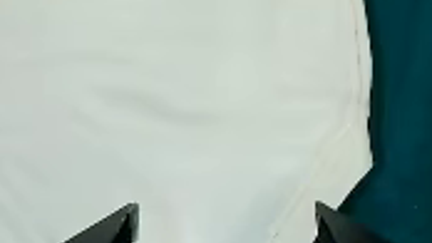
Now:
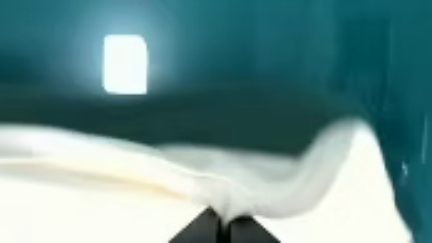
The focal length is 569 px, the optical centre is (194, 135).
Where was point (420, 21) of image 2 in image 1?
out of view
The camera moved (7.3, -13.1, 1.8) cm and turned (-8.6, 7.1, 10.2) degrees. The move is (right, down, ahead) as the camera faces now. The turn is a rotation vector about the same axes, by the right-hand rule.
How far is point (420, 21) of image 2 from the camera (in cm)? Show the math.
Same point in image 1: out of view, so can't triangulate
Estimated depth ≈ 26.4 cm
